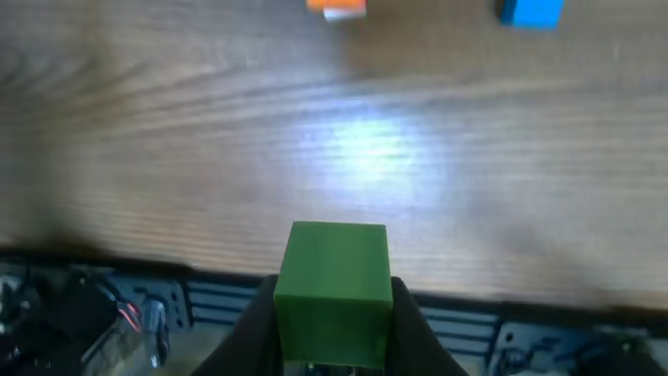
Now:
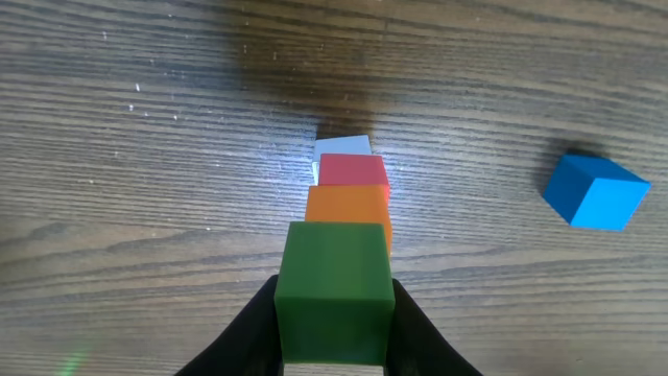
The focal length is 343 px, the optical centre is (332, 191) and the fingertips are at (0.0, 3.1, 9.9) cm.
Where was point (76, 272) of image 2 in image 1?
[153, 107]
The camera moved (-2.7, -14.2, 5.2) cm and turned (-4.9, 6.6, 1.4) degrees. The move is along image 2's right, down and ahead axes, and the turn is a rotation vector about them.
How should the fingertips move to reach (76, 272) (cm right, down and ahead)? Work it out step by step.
Same point in image 1: (153, 107)
Lens distortion: small
Without the rotation = (153, 107) rotated by (4.9, -6.6, -1.4) degrees = (91, 73)
Disparity in y = 73 − 272 = -199 px
Pixels from centre = 73 − 191 = -118 px
Depth = (focal length × move down − pixels from centre × move ahead) / disparity = (343 × (-14.2) − (-118) × 5.2) / (-199) = (-4870.6 − (-613.6)) / (-199) = -4257 / (-199) = 21.4 cm
Right of the camera = (x − centre x) × depth / focal length = (76 − 332) × 21.4 / 343 = -16.0 cm
Down from the camera = (y − centre y) × depth / focal length = (272 − 191) × 21.4 / 343 = 5.1 cm
From the fingertips = (right, down, depth) − fingertips = (-16.0, 5.1, 21.4) − (0.0, 3.1, 9.9) = (-16.0, 2.0, 11.5) cm
Between the fingers? no
